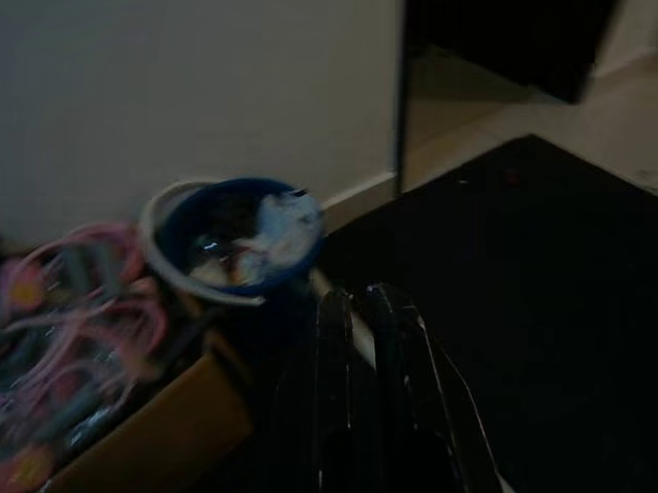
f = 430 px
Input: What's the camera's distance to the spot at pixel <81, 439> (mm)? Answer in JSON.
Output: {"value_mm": 521}
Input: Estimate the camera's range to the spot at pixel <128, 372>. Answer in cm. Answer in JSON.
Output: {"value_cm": 55.2}
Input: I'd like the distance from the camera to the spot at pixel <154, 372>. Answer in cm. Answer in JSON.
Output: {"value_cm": 56.3}
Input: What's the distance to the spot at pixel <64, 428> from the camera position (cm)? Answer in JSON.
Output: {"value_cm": 52.1}
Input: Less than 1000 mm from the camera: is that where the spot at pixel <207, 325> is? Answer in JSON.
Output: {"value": true}
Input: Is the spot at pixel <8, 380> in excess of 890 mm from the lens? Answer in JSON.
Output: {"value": false}
